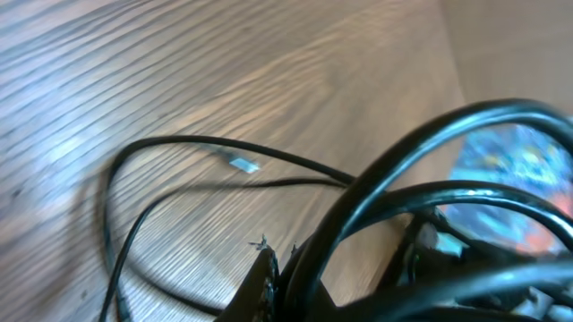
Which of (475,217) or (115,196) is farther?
(475,217)

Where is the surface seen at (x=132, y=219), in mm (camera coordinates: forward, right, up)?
(221, -119, -44)

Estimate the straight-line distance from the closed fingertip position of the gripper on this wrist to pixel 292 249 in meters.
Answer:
0.247

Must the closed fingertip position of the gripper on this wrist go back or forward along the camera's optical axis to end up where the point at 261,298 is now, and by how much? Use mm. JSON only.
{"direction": "back", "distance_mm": 32}

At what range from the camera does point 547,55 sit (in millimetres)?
651

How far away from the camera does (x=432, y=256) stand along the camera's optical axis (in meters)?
0.459

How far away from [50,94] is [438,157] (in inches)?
26.69

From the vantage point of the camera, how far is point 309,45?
14.67 inches

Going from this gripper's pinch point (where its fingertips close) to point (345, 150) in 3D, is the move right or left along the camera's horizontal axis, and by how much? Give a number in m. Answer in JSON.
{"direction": "right", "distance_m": 0.083}

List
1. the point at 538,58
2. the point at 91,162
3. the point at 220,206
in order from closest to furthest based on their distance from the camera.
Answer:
the point at 91,162, the point at 220,206, the point at 538,58

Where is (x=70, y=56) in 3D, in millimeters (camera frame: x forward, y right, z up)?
(200, -150, 73)

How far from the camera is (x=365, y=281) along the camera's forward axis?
43.1cm

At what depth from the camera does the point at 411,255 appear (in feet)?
1.563

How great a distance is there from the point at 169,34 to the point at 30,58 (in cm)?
9.9

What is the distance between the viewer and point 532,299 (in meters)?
0.342

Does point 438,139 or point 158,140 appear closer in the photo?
point 438,139

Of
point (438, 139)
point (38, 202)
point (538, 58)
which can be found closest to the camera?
point (438, 139)

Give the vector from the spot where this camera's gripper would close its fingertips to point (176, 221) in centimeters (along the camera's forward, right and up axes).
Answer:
(15.0, -9.2, -1.7)

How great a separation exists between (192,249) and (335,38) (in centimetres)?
33.4

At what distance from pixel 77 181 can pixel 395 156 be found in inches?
8.46

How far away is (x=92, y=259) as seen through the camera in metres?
0.202

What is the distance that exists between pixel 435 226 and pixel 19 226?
590 millimetres

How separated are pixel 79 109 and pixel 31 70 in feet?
0.110

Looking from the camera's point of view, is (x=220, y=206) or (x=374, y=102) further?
(x=374, y=102)

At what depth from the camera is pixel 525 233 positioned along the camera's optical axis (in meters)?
0.942

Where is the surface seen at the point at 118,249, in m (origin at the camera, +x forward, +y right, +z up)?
(0.214, -0.125, -0.066)

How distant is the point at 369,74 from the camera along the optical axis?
0.467 m
